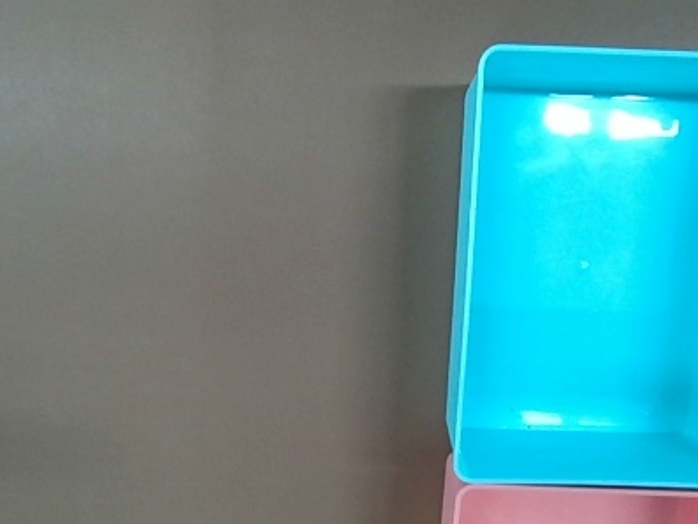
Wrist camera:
Question: For the surface at [399, 521] and the surface at [625, 65], which is farther from the camera?
A. the surface at [399, 521]
B. the surface at [625, 65]
Answer: A

Question: Report the depth value at the surface at [605, 71].
A. 53 centimetres
B. 30 centimetres
C. 164 centimetres
D. 93 centimetres
Answer: A

Question: distance the surface at [399, 521] and the surface at [605, 71]
A. 23 centimetres
B. 42 centimetres
Answer: B

Question: Camera-to-surface at [630, 120] range?
A. 132 centimetres
B. 59 centimetres
C. 39 centimetres
D. 88 centimetres
Answer: B

Question: Determine the distance from the surface at [403, 461] to the surface at [625, 65].
A. 37 centimetres
B. 346 centimetres
C. 165 centimetres
D. 78 centimetres
Answer: A

